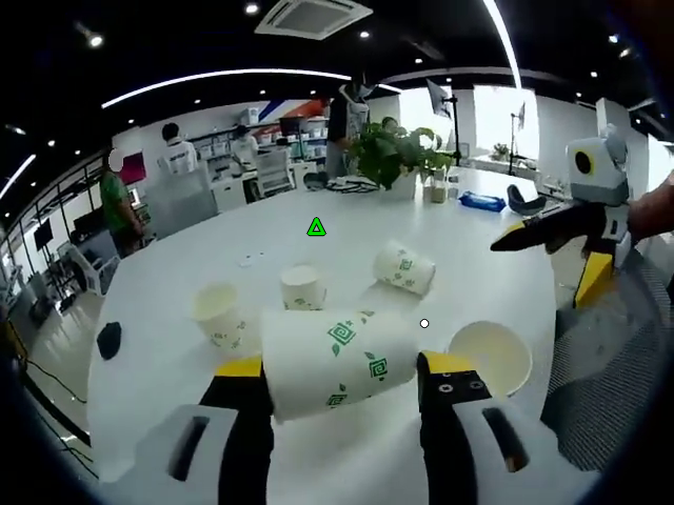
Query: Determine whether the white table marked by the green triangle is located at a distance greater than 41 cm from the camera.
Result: yes
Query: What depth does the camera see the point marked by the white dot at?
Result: 27.9 cm
